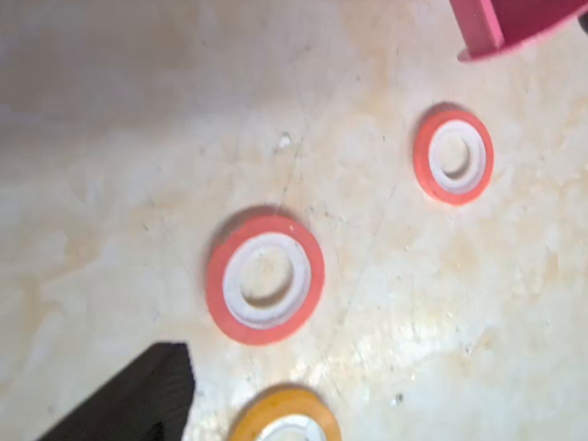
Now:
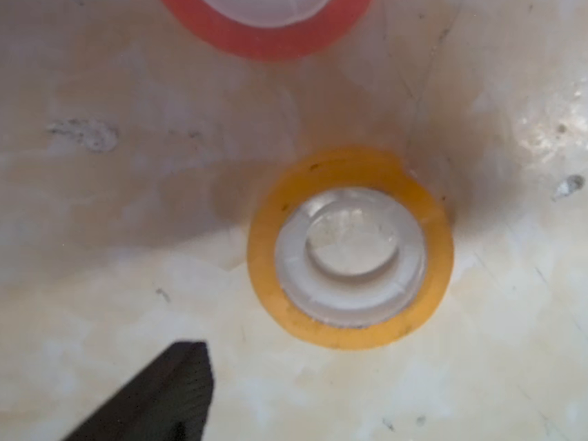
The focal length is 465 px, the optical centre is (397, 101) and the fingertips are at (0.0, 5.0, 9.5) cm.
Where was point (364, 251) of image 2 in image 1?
out of view
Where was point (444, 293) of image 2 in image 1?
out of view
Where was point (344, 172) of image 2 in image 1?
[286, 406]
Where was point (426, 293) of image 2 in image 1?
out of view
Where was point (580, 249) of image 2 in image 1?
[402, 439]
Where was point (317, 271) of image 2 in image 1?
out of view
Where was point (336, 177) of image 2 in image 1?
[282, 410]
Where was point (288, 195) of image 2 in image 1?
[255, 425]
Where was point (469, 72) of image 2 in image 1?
[350, 342]
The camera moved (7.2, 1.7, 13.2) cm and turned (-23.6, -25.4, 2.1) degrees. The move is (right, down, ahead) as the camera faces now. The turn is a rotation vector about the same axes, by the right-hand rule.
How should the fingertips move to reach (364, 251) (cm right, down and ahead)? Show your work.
Same point in image 1: out of view, so can't triangulate
Depth ≈ 13.0 cm
Right of the camera ≈ -0.9 cm
Down from the camera ≈ 3.9 cm
Offset = (right, down, depth) - fingertips = (-0.9, 3.9, 13.0) - (0.0, 5.0, 9.5) = (-0.9, -1.1, 3.5) cm
If I closed now, would that point be between the fingertips? no
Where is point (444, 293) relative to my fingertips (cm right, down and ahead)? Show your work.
Same point in image 1: out of view, so can't triangulate
Depth ≈ 12.7 cm
Right of the camera ≈ 1.3 cm
Down from the camera ≈ 4.9 cm
Offset = (right, down, depth) - fingertips = (1.3, 4.9, 12.7) - (0.0, 5.0, 9.5) = (1.3, -0.1, 3.2) cm
If I closed now, would that point be between the fingertips? no
